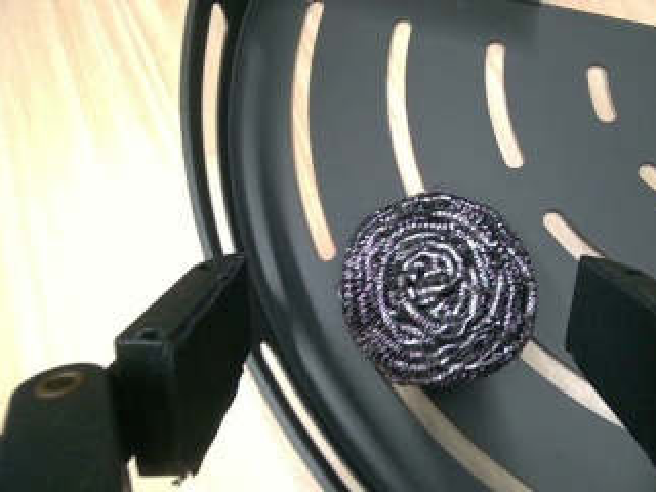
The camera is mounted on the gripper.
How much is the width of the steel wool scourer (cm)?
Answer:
5
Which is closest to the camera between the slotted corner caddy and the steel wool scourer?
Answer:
steel wool scourer
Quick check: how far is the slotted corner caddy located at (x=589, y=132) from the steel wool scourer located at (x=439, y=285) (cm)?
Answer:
10
